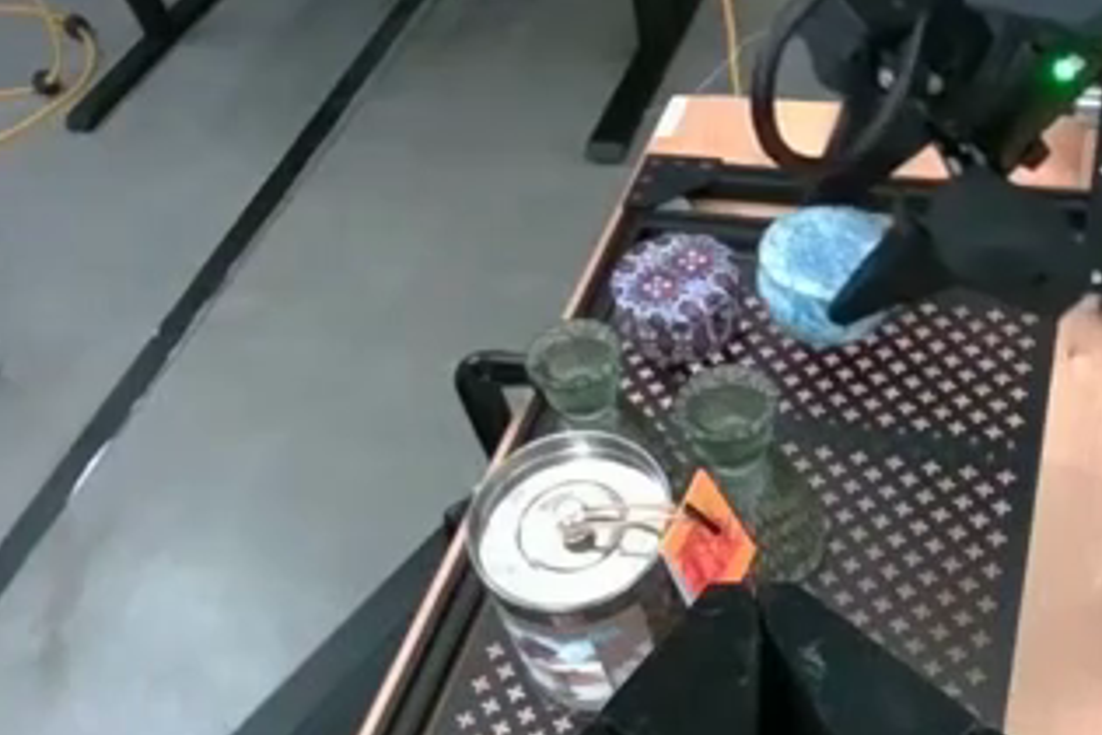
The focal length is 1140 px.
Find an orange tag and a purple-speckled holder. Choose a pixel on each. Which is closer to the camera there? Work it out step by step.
Orange tag: pixel (704, 544), depth ≈ 40.7 cm
Purple-speckled holder: pixel (680, 288), depth ≈ 54.0 cm
Depths: 40.7 < 54.0
Closer to the camera: orange tag
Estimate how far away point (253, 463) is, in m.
1.895
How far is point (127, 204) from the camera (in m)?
2.452
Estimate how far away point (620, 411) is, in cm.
49.5
